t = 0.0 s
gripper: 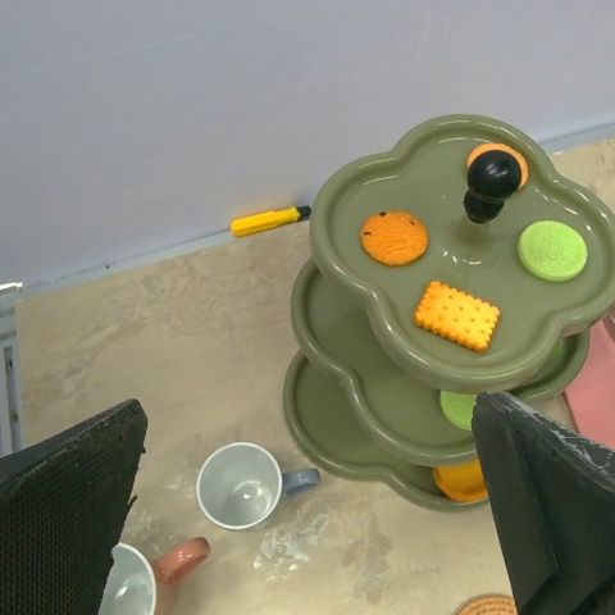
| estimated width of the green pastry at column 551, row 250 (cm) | 5 |
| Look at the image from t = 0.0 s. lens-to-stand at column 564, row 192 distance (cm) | 37 |
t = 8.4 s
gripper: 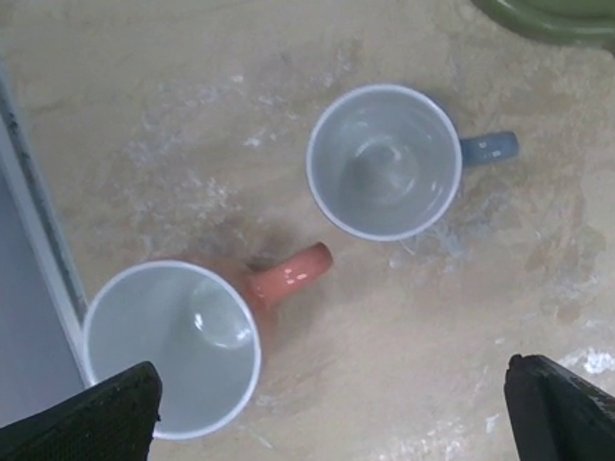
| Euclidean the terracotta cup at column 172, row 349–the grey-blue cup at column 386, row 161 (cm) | 16 |
